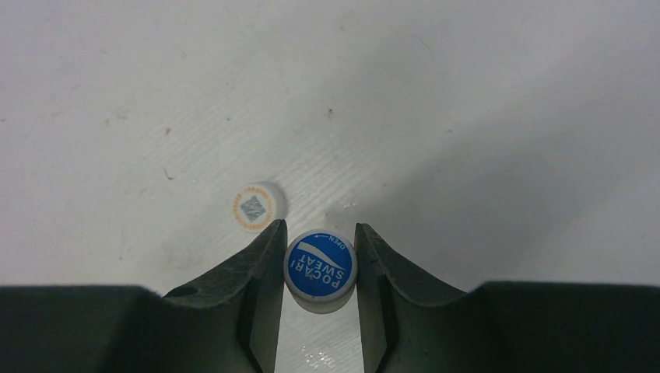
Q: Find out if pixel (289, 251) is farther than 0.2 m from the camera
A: no
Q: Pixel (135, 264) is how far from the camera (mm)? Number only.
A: 221
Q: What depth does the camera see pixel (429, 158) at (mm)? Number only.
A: 188
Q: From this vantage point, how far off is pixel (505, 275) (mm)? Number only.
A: 181
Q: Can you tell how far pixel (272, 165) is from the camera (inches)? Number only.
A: 8.0
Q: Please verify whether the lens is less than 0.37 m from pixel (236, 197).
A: yes
